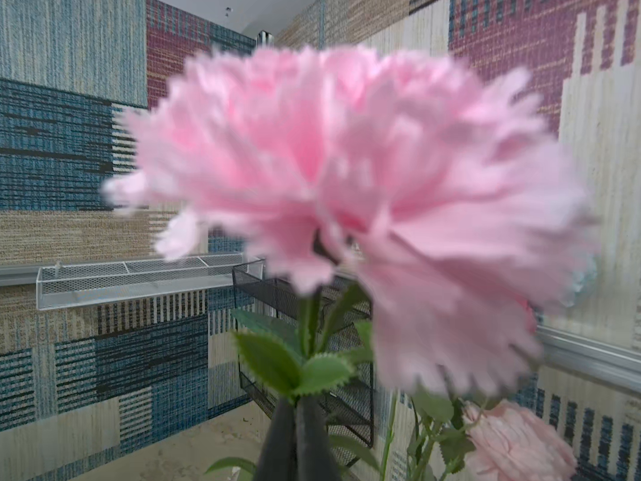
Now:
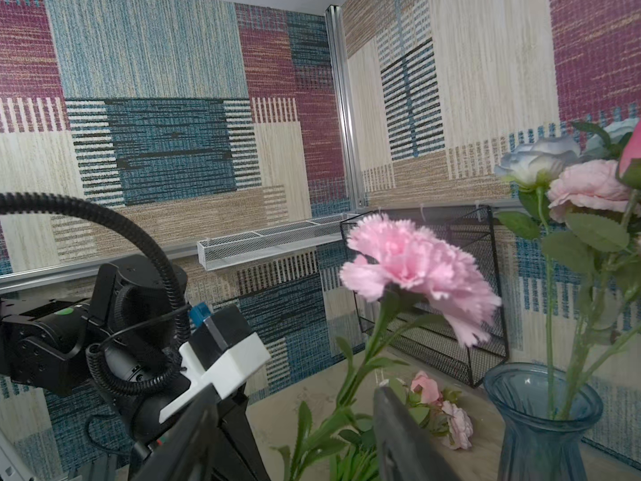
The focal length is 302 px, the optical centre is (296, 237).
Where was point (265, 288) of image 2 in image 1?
[134, 328]
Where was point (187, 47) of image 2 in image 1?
[69, 29]
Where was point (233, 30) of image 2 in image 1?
[138, 26]
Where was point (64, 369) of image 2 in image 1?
moved
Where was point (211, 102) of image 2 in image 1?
[94, 101]
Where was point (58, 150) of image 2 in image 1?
out of view
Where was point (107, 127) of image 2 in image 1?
out of view
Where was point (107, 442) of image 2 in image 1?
out of view
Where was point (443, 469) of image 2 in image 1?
on the gripper
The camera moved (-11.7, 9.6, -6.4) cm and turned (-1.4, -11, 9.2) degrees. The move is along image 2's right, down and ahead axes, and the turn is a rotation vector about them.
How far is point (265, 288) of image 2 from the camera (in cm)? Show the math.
In image 1: (134, 328)
Lens distortion: small
With the camera's turn undone = (134, 328) rotated by (1.4, 11, -9.2) degrees = (217, 332)
Disparity in x = 217 − 265 = -48 px
Pixels from centre = 217 − 296 = -79 px
Depth = (focal length × move right − pixels from centre × move ahead) / disparity = (302 × (-11.7) − (-79) × (-6.4)) / (-48) = (-3533.4 − 505.6) / (-48) = -4039 / (-48) = 84.1 cm
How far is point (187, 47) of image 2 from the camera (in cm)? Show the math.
In image 1: (69, 29)
Lens distortion: small, but non-square pixels can throw off triangulation
Depth ≈ 71.5 cm
